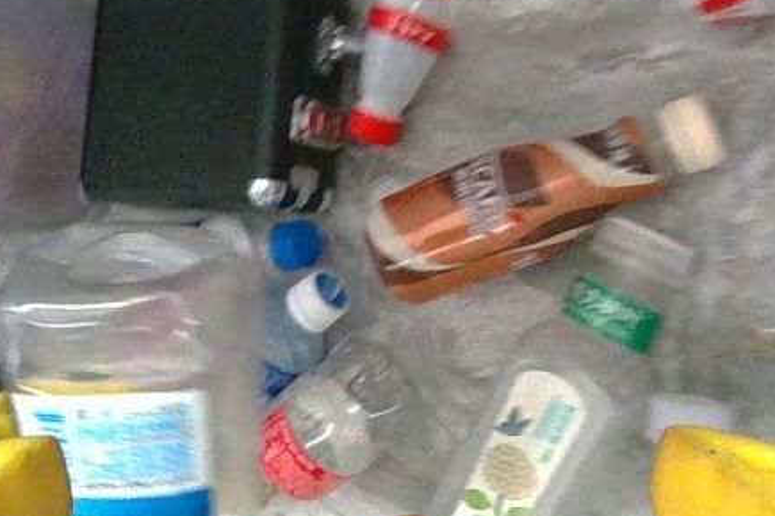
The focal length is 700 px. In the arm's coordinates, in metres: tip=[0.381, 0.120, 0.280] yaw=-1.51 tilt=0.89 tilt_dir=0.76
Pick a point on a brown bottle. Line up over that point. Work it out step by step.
Brown bottle: at (496, 214)
Spot straight below the gripper: (741, 369)
Error right in the image ≈ -0.081 m
Error up in the image ≈ 0.070 m
Image right, in the arm's axes = (cos(yaw), sin(yaw)) = (cos(-1.51), sin(-1.51)) = (0.061, -0.998)
Image up, in the arm's axes = (-sin(yaw), cos(yaw)) = (0.998, 0.061)
Move = error right × image right + error up × image up = -0.081 × (0.061, -0.998) + 0.070 × (0.998, 0.061) = (0.065, 0.085) m
Goal = tip + move = (0.381, 0.120) + (0.065, 0.085) = (0.446, 0.205) m
Distance to move = √(0.065² + 0.085²) = 0.107 m
Already lined up (within 0.02 m)? 0.107 ≥ 0.02, so no
